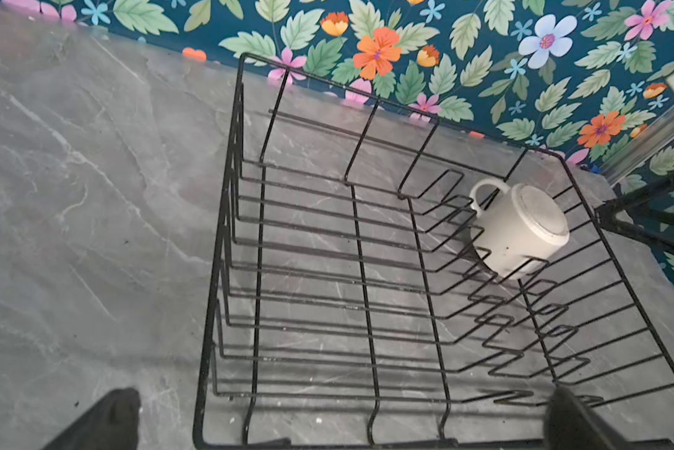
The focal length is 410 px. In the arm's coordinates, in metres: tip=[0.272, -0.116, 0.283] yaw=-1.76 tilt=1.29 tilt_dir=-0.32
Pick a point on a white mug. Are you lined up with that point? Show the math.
White mug: at (521, 237)
Spot straight below the gripper: below the picture
Gap right in the picture ≈ 0.301 m
Gap up in the picture ≈ 0.258 m
Picture right, in the arm's axes = (cos(yaw), sin(yaw)) = (cos(-1.76), sin(-1.76)) = (-0.188, -0.982)
Picture up, in the arm's axes = (-sin(yaw), cos(yaw)) = (0.982, -0.188)
Move = gap right × picture right + gap up × picture up = 0.301 × (-0.188, -0.982) + 0.258 × (0.982, -0.188) = (0.197, -0.344) m
Target = tip + move = (0.272, -0.116) + (0.197, -0.344) = (0.469, -0.460) m
Length of the move = √(0.197² + (-0.344)²) = 0.396 m
Lined up (within 0.02 m)? 0.396 ≥ 0.02, so no
